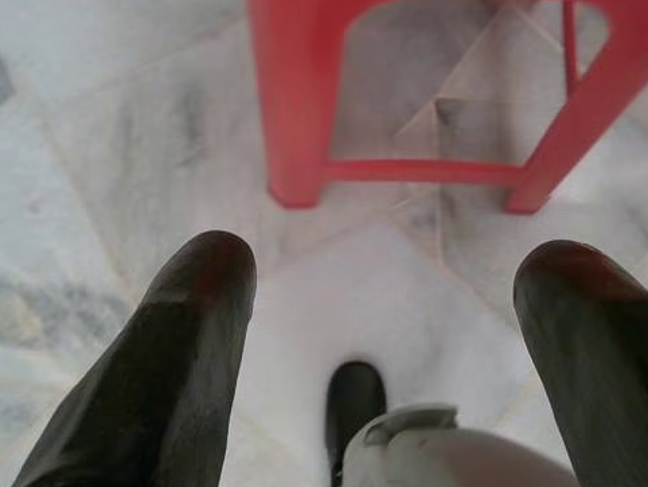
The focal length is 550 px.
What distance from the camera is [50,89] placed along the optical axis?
712mm

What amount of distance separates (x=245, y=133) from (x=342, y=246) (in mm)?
187

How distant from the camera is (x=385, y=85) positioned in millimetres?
694

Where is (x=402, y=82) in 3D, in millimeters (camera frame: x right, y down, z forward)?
(100, -204, 694)

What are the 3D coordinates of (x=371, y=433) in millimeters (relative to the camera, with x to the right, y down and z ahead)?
(35, 140, 401)

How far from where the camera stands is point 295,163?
1.679 feet

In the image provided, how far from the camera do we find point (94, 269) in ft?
2.21

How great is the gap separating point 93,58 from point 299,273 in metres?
0.39

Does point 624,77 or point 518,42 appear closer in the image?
point 624,77

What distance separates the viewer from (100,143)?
69.8 cm

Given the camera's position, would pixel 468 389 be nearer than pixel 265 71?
No

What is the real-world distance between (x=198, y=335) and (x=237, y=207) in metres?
0.61

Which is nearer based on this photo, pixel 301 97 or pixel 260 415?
pixel 301 97

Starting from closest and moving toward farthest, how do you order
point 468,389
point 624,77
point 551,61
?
point 624,77
point 468,389
point 551,61

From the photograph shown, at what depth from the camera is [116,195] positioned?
687mm

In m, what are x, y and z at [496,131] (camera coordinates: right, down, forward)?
(0.218, -0.141, 0.683)

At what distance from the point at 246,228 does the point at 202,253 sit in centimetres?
58.5

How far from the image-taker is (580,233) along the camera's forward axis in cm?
66.2

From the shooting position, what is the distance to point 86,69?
714 millimetres

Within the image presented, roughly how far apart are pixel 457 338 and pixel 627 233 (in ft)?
0.83

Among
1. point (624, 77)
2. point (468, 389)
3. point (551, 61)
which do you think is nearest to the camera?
point (624, 77)

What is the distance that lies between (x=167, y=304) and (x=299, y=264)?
58.8 cm

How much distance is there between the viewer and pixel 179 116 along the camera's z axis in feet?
2.29
